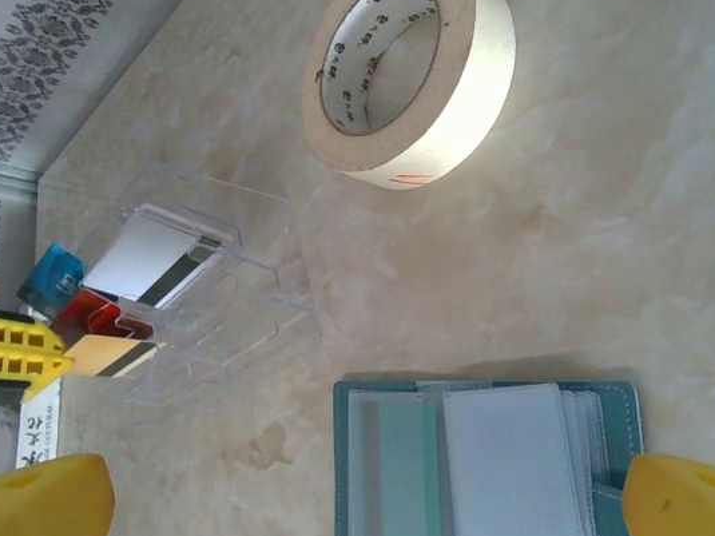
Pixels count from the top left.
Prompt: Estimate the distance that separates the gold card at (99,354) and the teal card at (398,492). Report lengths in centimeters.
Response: 23.7 cm

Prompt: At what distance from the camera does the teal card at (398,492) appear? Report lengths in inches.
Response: 9.8 in

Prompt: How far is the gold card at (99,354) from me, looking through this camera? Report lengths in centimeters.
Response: 36.6 cm

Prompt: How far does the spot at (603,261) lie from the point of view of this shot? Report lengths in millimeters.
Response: 208 mm

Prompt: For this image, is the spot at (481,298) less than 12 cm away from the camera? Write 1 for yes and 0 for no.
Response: 0

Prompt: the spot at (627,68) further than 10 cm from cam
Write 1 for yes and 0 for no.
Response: 1

